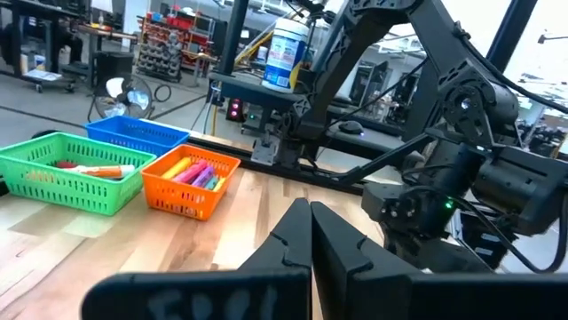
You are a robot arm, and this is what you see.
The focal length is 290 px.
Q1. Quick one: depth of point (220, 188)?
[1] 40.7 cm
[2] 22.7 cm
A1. 1

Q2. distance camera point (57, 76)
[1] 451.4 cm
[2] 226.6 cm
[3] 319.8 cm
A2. 3

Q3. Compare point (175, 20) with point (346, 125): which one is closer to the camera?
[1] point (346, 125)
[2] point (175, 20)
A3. 1

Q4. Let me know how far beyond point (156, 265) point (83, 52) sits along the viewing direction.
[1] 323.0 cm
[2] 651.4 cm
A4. 1

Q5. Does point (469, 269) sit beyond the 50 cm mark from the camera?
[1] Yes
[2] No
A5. 2

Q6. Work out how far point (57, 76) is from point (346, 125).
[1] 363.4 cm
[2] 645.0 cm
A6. 1

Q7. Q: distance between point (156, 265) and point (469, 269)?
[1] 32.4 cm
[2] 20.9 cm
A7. 1

